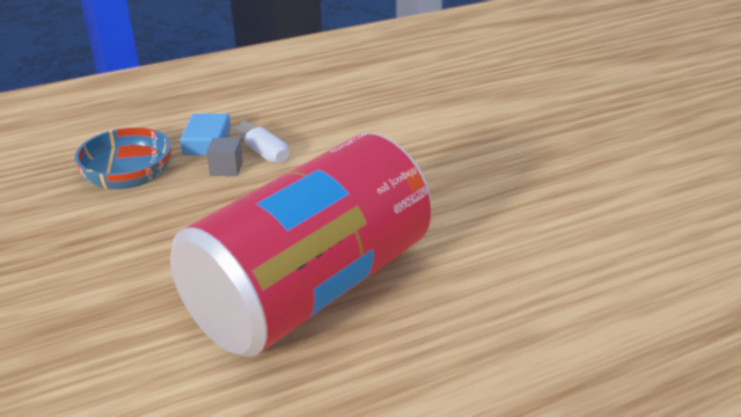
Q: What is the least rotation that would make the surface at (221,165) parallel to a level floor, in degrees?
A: 90
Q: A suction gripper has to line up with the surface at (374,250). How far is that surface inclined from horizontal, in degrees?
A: 88
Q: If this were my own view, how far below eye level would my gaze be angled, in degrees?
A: 35
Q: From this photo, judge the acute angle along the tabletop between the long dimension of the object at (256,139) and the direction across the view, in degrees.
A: 50
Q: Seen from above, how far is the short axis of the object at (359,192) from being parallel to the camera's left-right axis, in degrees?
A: 43
